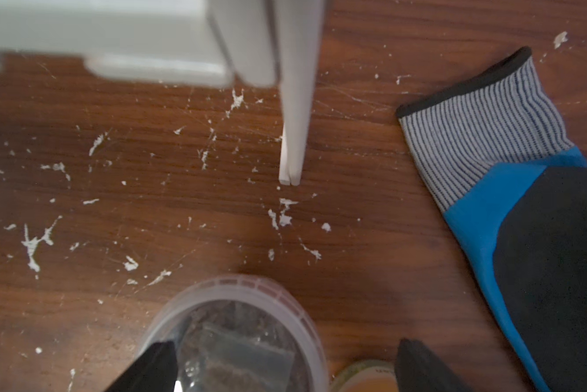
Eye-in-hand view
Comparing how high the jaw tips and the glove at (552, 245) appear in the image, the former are lower.
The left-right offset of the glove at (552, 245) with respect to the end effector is 13.5 centimetres right.
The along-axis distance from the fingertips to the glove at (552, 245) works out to 6.3 centimetres.
